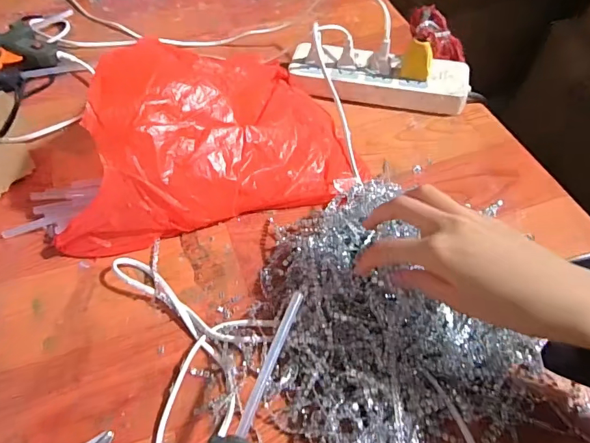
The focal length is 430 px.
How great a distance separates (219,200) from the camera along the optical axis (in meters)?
0.416

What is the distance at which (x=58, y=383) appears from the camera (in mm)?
346

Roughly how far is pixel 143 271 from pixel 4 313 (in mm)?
124

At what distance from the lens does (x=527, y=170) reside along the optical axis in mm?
476

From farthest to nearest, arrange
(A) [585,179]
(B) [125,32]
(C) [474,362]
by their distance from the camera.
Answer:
(A) [585,179] > (B) [125,32] > (C) [474,362]

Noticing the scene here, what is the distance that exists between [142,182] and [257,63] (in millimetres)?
216

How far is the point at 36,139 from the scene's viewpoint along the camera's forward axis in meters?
0.521

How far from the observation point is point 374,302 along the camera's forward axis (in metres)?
0.332

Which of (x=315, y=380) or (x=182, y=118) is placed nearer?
(x=315, y=380)

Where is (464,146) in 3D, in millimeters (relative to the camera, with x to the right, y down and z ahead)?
(197, -87, 500)

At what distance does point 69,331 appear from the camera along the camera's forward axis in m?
0.374

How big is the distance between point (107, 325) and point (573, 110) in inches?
72.10

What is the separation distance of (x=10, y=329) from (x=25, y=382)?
5.6 cm

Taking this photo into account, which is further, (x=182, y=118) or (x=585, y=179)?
(x=585, y=179)

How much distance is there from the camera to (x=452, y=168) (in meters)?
0.480

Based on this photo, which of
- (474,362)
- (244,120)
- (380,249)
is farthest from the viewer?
(244,120)

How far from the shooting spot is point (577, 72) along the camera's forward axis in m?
1.574

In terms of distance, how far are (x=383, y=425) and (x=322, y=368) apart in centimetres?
5.8

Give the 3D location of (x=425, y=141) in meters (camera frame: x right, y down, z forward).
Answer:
(0.156, -0.096, 0.515)

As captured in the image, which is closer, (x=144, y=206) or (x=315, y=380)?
(x=315, y=380)

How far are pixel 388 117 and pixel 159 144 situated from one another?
299 mm

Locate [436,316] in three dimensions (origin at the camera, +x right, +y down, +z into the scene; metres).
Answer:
(0.109, 0.073, 0.330)

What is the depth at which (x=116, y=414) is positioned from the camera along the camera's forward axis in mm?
331
